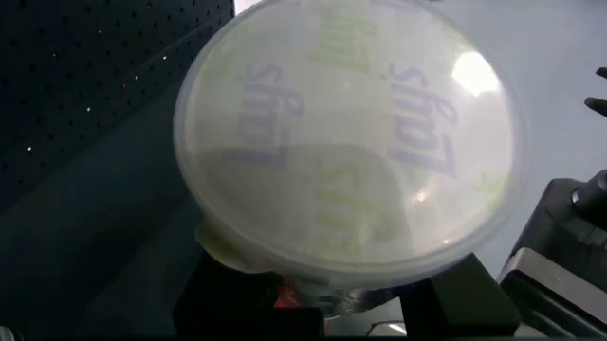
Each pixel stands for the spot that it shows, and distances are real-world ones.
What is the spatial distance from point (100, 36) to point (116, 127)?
0.113 metres

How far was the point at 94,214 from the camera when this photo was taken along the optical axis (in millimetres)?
335

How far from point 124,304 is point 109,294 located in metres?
0.019

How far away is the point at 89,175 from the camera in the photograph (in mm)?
365

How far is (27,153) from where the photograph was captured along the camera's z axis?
0.334 metres

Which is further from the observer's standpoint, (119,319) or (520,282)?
(520,282)

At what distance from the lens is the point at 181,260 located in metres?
0.309

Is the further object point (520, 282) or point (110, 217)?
point (520, 282)

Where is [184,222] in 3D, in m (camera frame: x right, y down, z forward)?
(-0.125, 0.051, 0.335)

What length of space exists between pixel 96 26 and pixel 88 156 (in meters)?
0.152

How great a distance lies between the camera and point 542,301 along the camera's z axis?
448 mm

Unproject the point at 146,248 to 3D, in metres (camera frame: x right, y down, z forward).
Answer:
(-0.157, 0.075, 0.315)

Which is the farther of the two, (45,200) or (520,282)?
(520,282)

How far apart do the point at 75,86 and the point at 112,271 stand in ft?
0.702

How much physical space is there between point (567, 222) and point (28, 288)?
29.17 inches

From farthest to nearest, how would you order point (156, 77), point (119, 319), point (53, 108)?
1. point (156, 77)
2. point (53, 108)
3. point (119, 319)

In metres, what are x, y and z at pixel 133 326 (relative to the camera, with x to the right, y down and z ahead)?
(-0.147, 0.133, 0.271)

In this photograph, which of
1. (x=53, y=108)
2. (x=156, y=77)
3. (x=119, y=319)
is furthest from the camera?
(x=156, y=77)

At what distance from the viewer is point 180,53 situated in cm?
46.7

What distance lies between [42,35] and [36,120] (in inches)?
3.49

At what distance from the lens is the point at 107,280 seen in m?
0.293

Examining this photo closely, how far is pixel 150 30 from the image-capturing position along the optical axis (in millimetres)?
410

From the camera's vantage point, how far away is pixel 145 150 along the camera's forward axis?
0.394 metres
